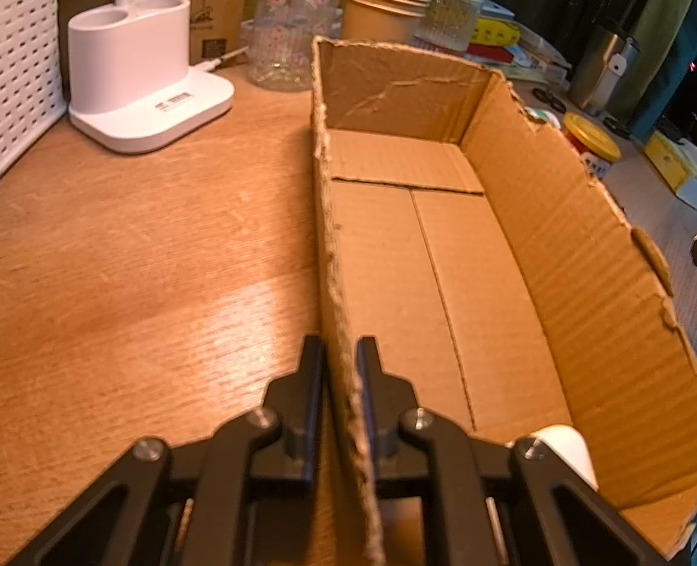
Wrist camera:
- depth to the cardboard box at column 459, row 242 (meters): 0.191
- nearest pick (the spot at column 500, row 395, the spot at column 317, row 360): spot at column 317, row 360
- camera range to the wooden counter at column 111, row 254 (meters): 0.139
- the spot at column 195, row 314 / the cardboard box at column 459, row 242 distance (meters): 0.136
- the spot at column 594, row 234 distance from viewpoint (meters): 0.141
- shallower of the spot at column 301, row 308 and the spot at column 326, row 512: spot at column 326, row 512
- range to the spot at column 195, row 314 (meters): 0.136
